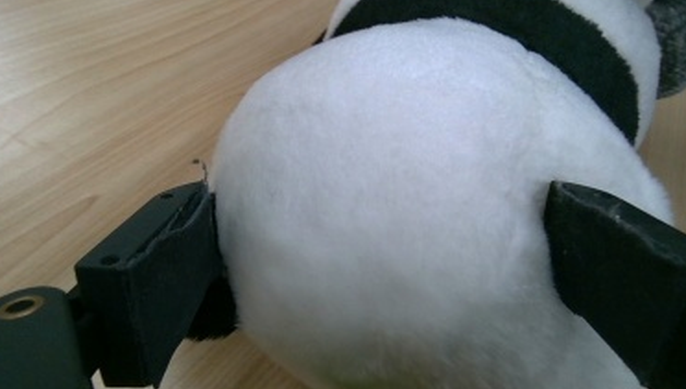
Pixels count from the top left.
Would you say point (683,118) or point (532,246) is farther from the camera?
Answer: point (683,118)
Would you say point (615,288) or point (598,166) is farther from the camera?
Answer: point (598,166)
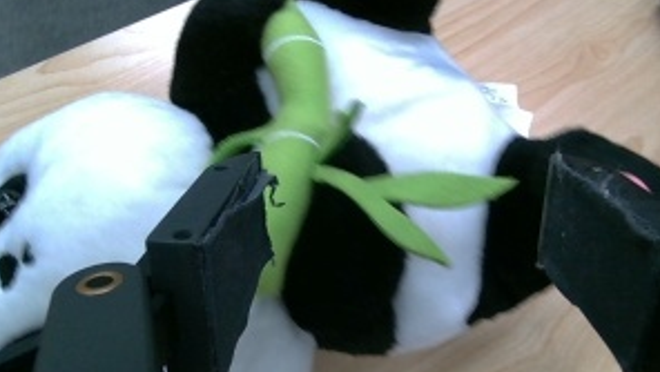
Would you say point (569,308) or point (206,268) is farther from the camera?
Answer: point (569,308)
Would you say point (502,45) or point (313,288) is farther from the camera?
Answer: point (502,45)
